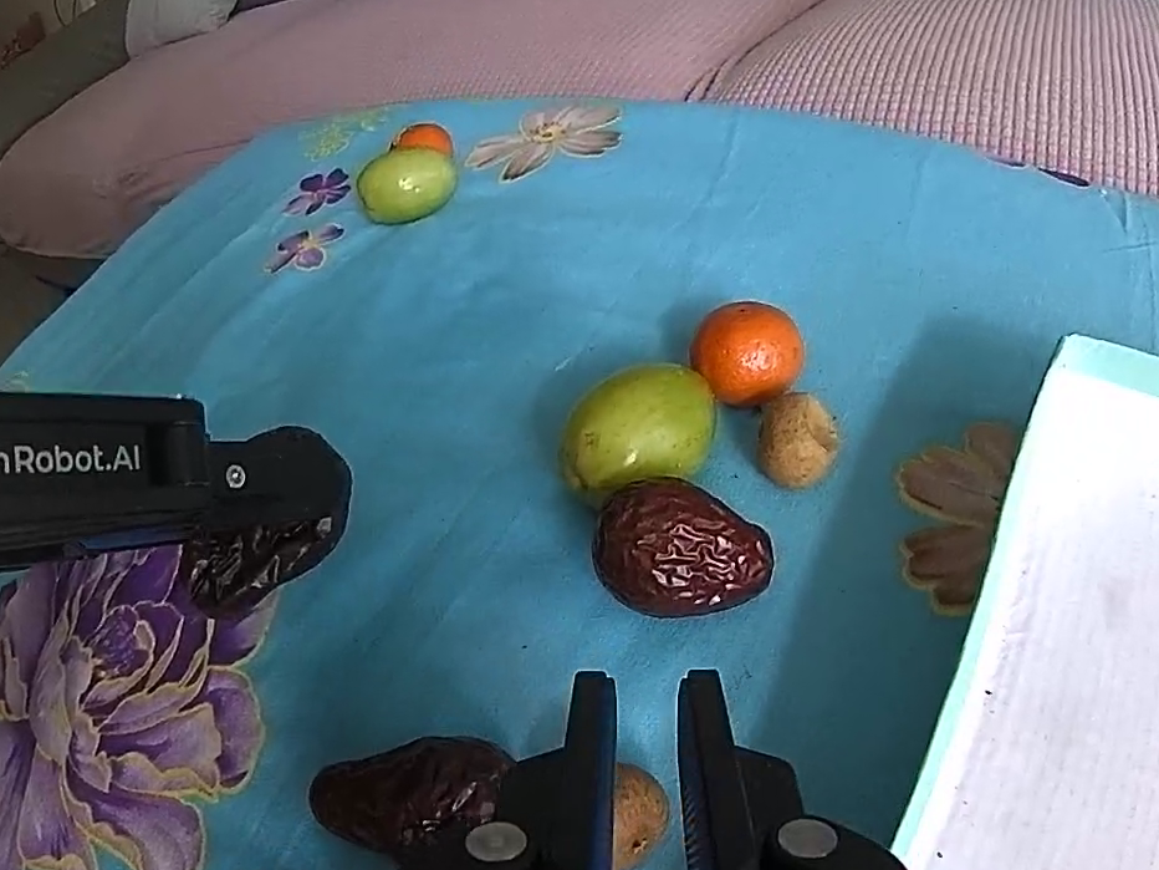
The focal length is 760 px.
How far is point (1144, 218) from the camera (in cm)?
26.3
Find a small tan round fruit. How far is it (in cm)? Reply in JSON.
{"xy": [801, 436], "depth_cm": 20.6}
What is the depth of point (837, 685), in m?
0.18
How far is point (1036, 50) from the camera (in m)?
0.38
